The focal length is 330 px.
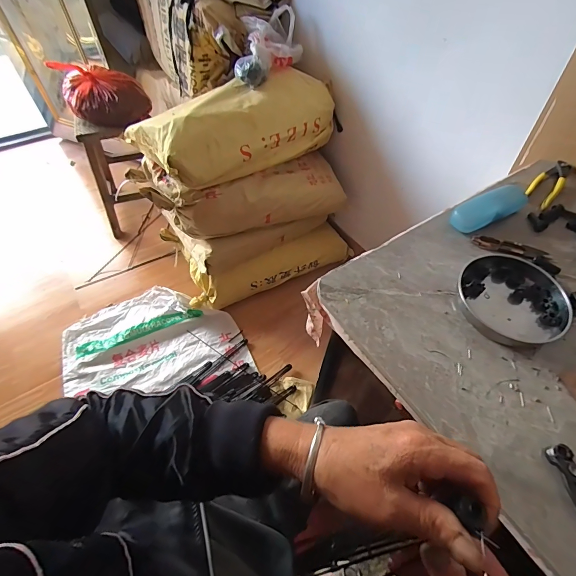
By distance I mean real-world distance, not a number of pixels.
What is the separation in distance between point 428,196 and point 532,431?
950 mm

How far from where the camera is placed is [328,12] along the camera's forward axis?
3.614 feet

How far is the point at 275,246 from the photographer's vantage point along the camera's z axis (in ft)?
4.332

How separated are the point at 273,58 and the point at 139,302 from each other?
1035 mm

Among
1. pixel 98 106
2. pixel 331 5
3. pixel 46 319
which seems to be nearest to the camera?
pixel 331 5

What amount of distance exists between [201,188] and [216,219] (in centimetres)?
10.8

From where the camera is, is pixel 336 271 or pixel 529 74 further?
pixel 529 74

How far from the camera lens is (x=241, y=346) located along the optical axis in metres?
1.272

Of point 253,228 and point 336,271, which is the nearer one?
point 336,271

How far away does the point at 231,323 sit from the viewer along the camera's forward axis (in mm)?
1319

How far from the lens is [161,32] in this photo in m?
1.340

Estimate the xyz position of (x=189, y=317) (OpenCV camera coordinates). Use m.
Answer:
(-0.393, 0.118, 1.331)

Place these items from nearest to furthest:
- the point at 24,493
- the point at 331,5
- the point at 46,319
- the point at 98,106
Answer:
the point at 24,493 < the point at 331,5 < the point at 98,106 < the point at 46,319

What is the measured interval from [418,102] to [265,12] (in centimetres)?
66.7

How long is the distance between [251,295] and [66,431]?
1.128m

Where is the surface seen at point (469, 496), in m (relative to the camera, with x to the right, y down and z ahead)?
(0.116, 0.133, 0.212)

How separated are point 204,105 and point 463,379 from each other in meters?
0.988

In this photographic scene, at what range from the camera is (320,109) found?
3.678 feet

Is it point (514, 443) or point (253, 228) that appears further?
point (253, 228)

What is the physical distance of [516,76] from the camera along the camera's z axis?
0.866m

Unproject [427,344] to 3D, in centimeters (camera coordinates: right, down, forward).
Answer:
(18.2, 7.3, 43.3)

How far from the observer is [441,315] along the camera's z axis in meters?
0.463

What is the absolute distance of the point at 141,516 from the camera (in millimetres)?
359
